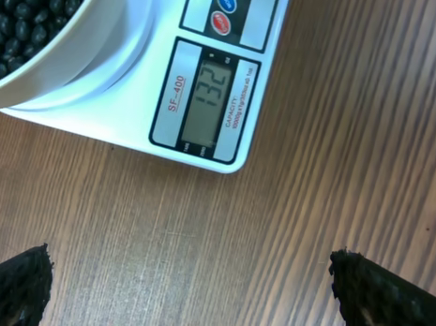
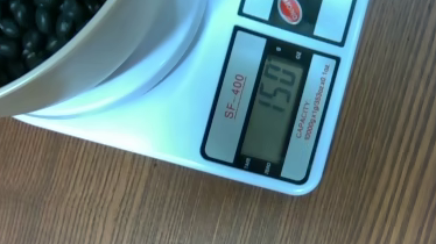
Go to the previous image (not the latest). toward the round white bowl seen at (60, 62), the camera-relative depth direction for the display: closer
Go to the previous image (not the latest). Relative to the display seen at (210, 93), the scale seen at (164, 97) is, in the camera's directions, 1.1 in to the left, 0.1 in down and 0.1 in back.
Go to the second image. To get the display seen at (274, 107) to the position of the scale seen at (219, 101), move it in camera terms 1.1 in to the left, 0.1 in up and 0.1 in back.
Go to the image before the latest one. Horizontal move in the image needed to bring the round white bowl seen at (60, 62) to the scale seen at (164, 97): right.
